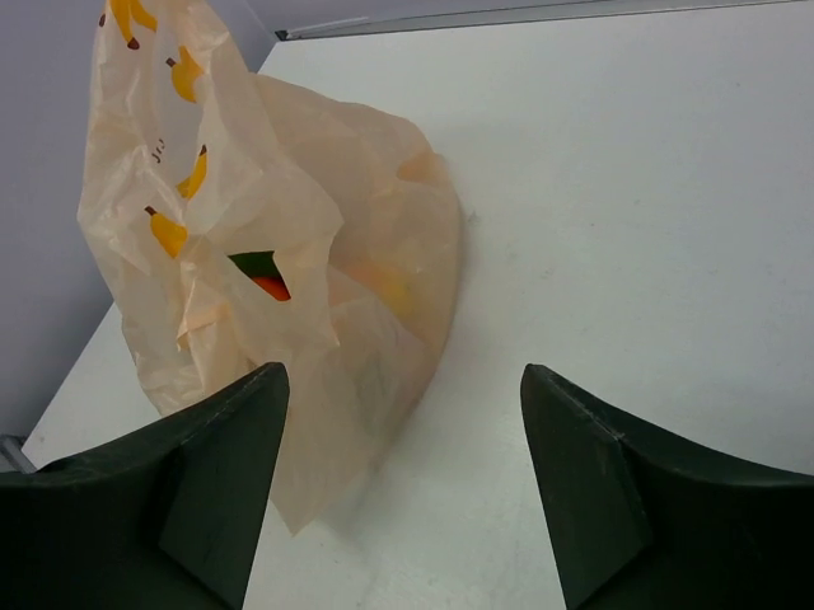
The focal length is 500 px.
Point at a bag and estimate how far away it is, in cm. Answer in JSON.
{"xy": [267, 221], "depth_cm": 30.0}
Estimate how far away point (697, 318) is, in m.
0.345
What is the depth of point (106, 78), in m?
0.299
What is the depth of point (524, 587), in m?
0.322
